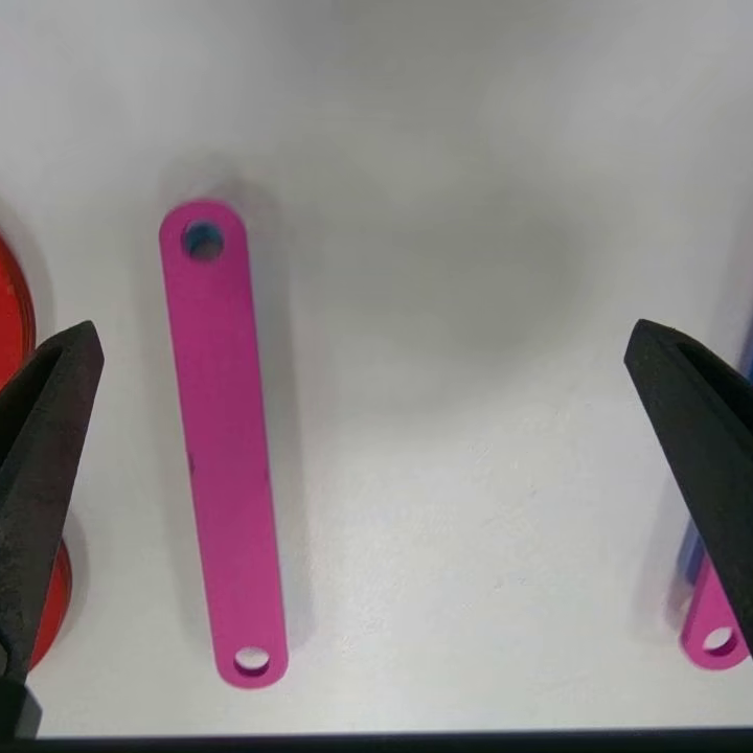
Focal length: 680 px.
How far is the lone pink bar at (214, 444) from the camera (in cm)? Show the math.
Actual size ≈ 2.0 cm
Endpoints: (186, 448), (267, 439)
Size in pixels = √((267 - 186)² + (448 - 439)²) = 81 px
Depth = focal length · actual size / size in pixels = 680 · 2.0 / 81 = 16.8 cm
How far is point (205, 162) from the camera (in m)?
0.157
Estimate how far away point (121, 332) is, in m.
0.166
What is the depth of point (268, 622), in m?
0.178
